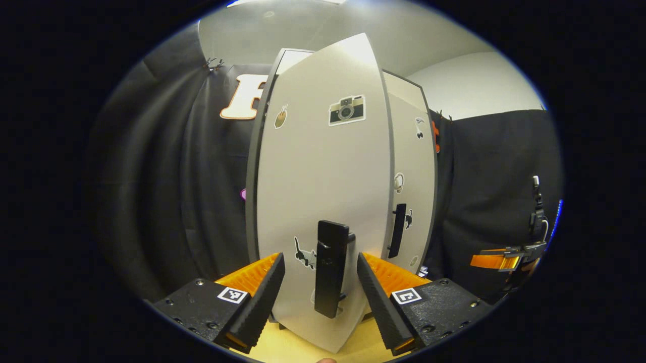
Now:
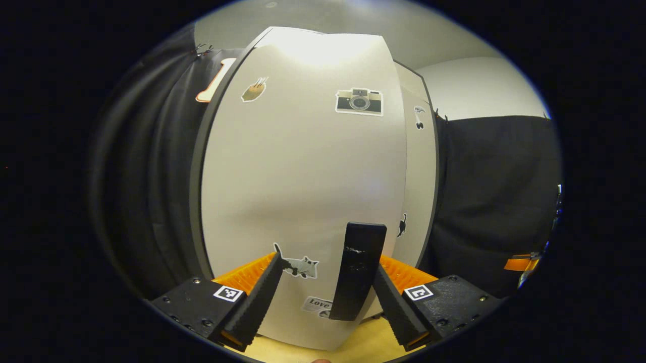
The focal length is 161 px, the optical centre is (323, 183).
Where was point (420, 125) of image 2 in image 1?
[420, 135]
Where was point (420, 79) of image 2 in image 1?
[419, 90]
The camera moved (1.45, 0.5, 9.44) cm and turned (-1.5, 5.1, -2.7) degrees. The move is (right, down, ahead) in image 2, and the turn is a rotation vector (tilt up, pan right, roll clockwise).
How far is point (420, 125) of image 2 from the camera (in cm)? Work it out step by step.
In image 1: (420, 135)
Lens distortion: too large to triangulate
Depth ≈ 33.5 cm
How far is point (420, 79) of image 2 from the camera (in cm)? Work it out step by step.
In image 1: (419, 90)
Lens distortion: too large to triangulate
Depth ≈ 36.6 cm
